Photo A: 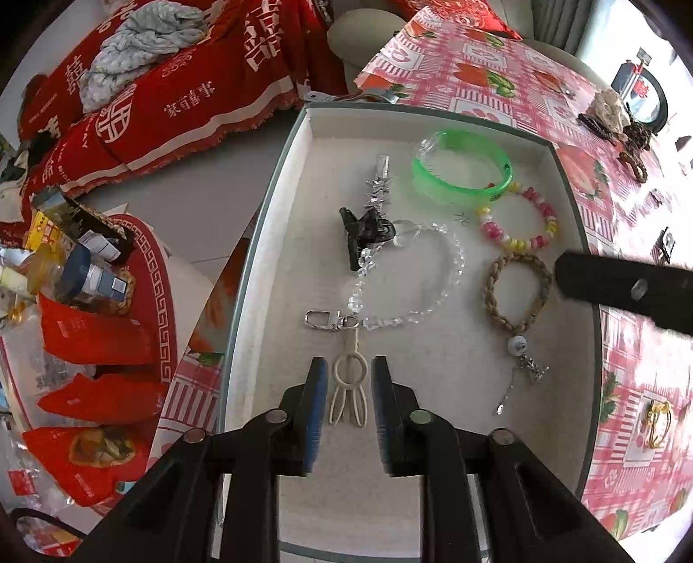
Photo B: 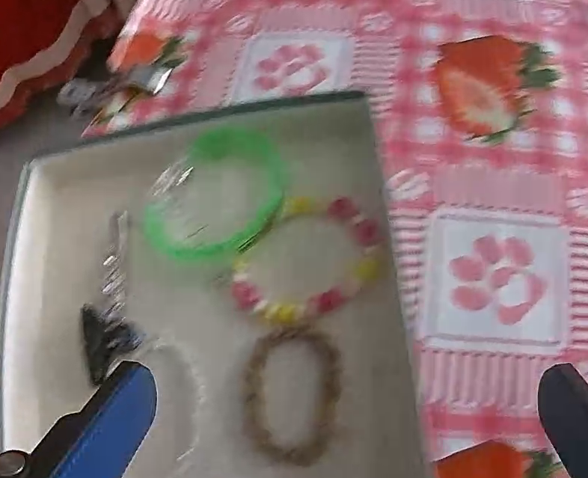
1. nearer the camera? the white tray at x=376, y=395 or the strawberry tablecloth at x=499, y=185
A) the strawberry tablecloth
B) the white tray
B
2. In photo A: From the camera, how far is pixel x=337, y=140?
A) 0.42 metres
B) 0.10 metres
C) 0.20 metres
C
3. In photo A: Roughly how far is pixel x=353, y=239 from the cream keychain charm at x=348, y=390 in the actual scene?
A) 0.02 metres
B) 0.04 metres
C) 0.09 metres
C
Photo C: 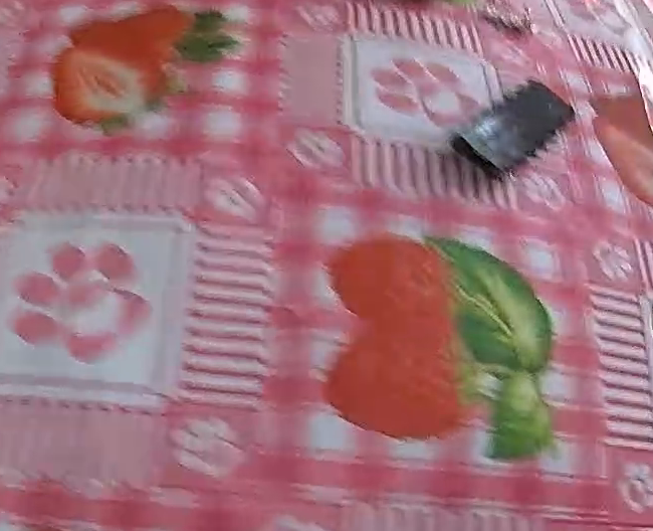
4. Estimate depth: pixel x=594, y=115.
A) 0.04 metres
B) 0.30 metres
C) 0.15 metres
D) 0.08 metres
B
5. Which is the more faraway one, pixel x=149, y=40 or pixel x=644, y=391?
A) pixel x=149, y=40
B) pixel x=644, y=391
A
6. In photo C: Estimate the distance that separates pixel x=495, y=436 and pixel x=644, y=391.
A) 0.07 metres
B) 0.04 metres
A
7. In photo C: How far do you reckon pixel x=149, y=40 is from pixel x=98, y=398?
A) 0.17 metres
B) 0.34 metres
A
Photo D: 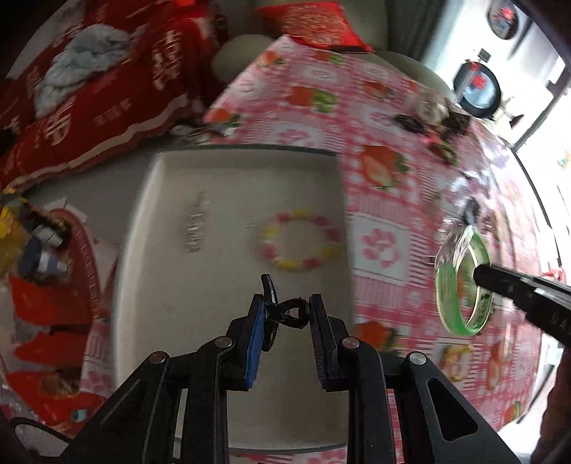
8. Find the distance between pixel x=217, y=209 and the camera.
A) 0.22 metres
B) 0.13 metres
A
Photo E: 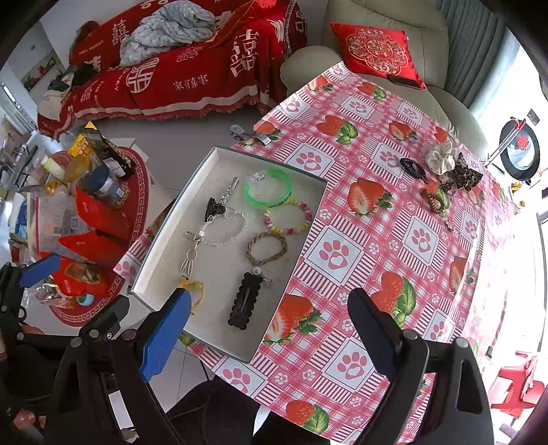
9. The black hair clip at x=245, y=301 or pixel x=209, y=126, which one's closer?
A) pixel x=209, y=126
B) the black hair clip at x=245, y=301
B
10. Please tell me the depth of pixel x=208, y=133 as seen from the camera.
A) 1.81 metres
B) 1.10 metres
B
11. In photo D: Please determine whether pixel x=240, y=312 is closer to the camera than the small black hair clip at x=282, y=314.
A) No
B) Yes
A
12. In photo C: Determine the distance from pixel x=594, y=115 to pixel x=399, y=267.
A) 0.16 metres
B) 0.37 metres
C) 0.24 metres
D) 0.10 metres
A
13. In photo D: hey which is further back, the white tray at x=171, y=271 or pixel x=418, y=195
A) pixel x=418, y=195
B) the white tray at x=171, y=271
A
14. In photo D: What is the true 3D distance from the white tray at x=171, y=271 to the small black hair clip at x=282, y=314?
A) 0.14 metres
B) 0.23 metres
A
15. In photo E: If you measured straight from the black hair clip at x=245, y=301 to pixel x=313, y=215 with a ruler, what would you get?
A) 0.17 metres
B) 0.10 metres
A
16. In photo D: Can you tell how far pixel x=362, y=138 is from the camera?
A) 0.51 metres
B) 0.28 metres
B
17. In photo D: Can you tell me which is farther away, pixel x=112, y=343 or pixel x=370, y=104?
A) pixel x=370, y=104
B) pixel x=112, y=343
A
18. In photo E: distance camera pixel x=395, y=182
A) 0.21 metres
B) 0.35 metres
B
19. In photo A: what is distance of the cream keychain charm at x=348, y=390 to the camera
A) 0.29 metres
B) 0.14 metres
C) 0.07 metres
B
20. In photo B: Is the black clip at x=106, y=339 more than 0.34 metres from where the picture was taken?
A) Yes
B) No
B
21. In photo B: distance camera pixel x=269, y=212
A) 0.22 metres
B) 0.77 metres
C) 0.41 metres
A
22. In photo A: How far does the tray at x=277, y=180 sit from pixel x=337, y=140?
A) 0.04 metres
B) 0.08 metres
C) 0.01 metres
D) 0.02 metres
B
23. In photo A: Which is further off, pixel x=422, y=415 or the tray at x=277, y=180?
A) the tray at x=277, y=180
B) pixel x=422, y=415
A
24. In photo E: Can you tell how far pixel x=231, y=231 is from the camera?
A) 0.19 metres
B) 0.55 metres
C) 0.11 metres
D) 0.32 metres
D
